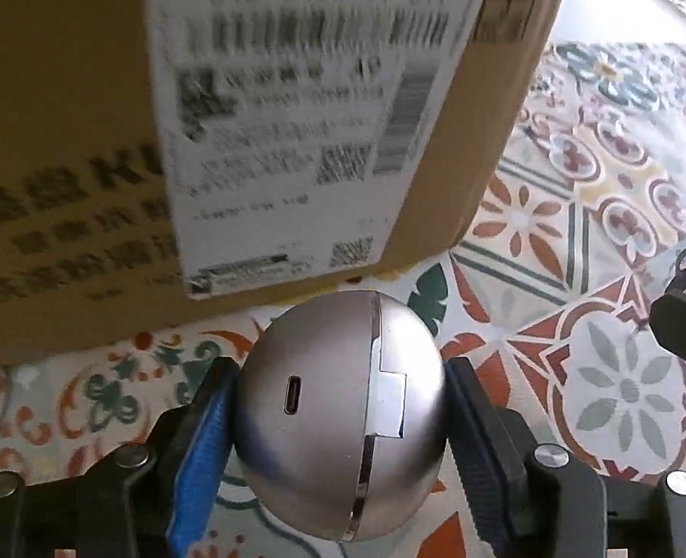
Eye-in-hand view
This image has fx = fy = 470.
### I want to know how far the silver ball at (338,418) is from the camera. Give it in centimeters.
Roughly 9.7cm.

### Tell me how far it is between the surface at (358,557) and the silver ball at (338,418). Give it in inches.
Roughly 3.2in.

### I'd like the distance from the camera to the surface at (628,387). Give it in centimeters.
Roughly 17.8cm.

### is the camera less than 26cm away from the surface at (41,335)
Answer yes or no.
Yes.

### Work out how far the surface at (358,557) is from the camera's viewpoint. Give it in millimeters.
Roughly 142mm.

